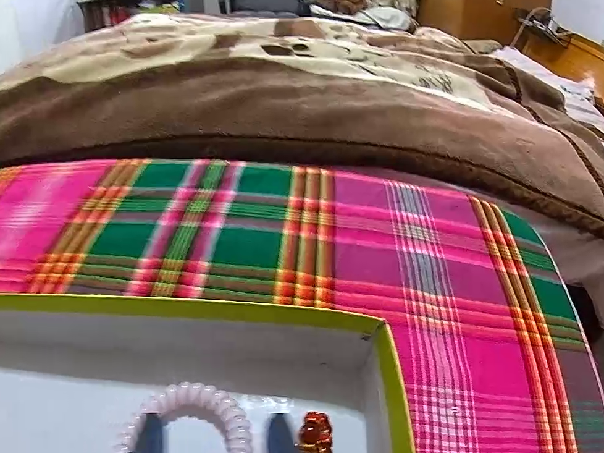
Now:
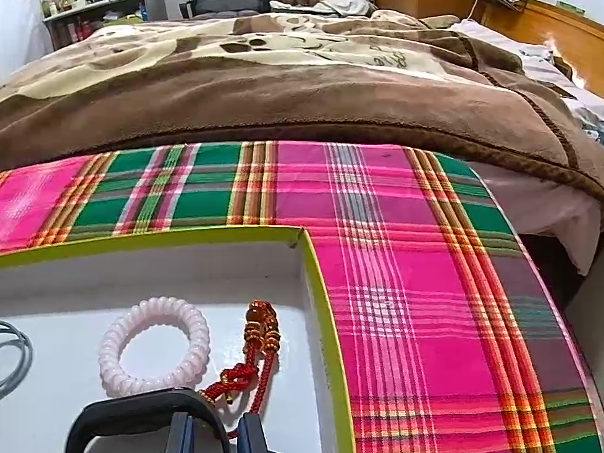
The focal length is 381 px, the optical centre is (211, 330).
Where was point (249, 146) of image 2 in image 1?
[302, 173]
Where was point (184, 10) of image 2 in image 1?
[223, 6]
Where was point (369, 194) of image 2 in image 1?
[438, 257]
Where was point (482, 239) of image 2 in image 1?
[549, 326]
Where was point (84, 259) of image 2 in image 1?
[99, 318]
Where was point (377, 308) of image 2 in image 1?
[444, 416]
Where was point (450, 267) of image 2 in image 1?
[519, 363]
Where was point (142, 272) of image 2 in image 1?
[173, 345]
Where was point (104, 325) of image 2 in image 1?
[122, 412]
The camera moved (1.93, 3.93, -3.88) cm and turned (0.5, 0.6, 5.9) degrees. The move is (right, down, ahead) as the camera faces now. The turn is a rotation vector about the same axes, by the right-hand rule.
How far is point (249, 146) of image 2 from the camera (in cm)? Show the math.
Same point in image 1: (302, 173)
Lens distortion: too large to triangulate
Depth ≈ 29.9 cm
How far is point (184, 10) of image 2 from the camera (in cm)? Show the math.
Same point in image 1: (223, 6)
Lens distortion: too large to triangulate
Depth ≈ 183.0 cm
